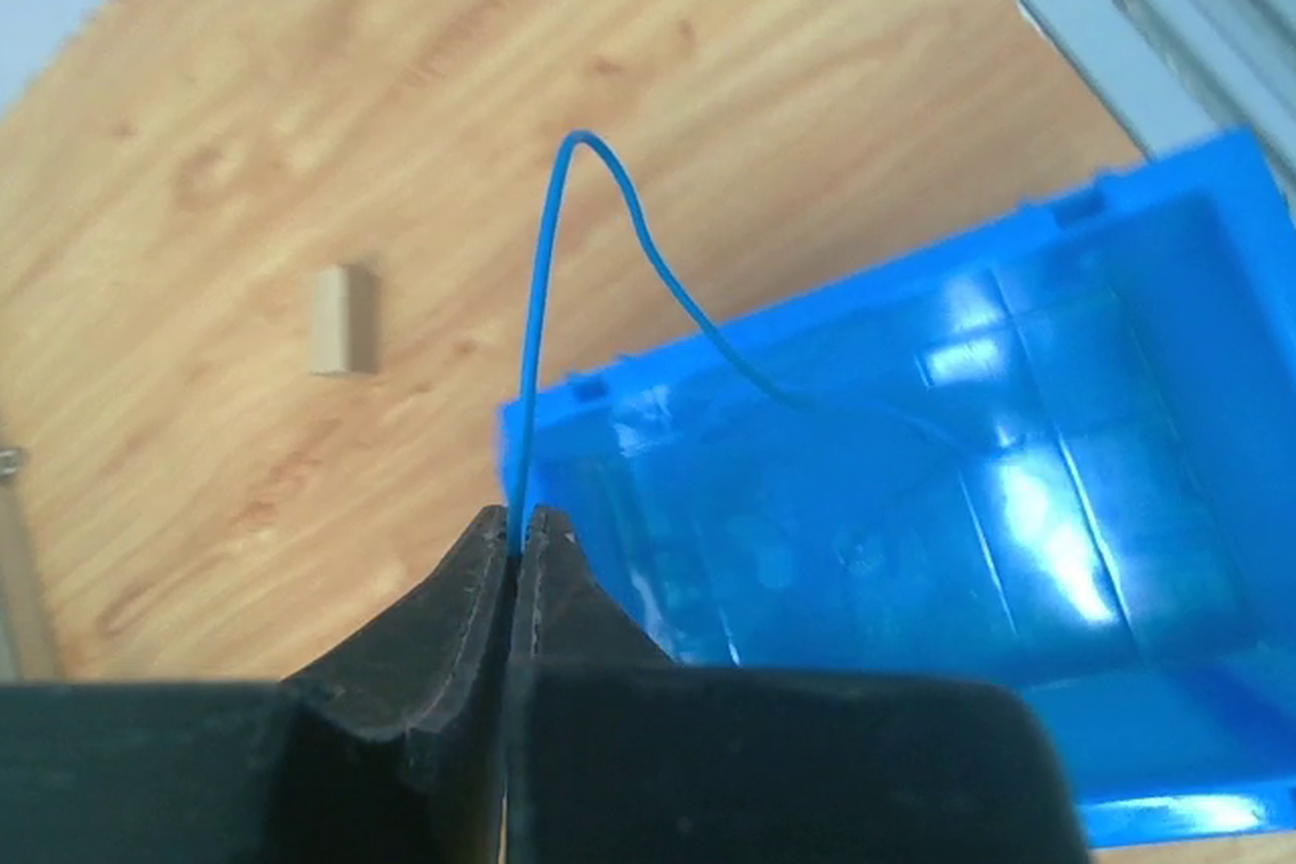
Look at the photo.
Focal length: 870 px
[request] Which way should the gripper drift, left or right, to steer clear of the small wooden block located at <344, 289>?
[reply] right
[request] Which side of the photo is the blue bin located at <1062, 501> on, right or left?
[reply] right
